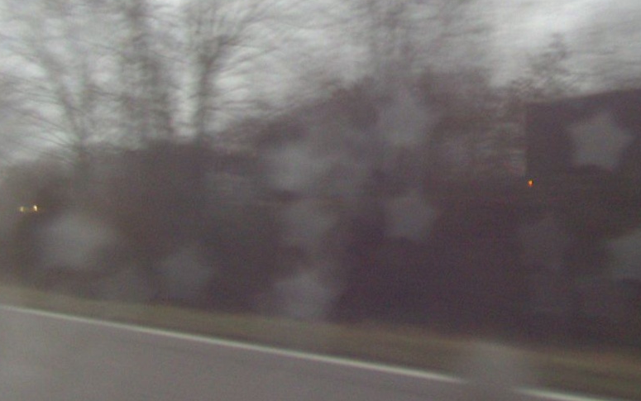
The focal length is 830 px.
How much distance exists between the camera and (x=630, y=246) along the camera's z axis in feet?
34.4

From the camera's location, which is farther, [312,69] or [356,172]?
[312,69]

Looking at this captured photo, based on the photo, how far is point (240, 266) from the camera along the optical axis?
48.3 ft

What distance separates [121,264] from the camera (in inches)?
674

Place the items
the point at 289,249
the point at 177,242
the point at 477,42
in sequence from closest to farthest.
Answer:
the point at 477,42
the point at 289,249
the point at 177,242

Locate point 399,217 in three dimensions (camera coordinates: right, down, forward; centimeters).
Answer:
(141, 30, 1443)

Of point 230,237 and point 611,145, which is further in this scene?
point 230,237

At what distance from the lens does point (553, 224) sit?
11092 millimetres

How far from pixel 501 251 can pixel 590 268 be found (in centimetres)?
126

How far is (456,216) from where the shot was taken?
11.4 meters

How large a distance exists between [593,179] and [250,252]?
632 centimetres

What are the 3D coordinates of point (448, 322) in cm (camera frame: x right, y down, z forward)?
(193, 178, 1227)

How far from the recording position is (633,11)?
1269cm

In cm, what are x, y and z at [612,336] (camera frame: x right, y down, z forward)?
(384, 174, 1069)

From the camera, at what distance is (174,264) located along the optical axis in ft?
50.5

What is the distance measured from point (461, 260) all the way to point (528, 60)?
3.23 metres

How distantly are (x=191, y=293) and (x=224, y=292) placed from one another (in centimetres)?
224

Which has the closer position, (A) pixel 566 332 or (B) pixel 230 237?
(A) pixel 566 332

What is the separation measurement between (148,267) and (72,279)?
1896 millimetres

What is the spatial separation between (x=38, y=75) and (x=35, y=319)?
21998 millimetres

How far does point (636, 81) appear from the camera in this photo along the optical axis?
12403mm

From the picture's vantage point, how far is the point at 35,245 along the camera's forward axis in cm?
2082

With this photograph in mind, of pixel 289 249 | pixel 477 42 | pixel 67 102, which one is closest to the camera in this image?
pixel 477 42
